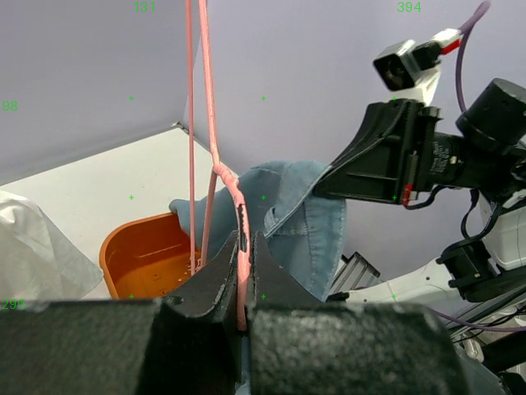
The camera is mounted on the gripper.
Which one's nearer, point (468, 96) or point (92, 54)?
Point (468, 96).
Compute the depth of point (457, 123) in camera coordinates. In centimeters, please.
Approx. 33.5 cm.
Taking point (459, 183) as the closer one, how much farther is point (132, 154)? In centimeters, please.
Approx. 59.9 cm.
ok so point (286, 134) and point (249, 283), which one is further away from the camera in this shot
Point (286, 134).
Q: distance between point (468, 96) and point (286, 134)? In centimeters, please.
Approx. 45.2 cm.
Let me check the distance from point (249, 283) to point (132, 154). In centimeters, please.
Approx. 94.9 cm.
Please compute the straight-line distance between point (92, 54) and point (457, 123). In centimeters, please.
Approx. 76.7 cm.
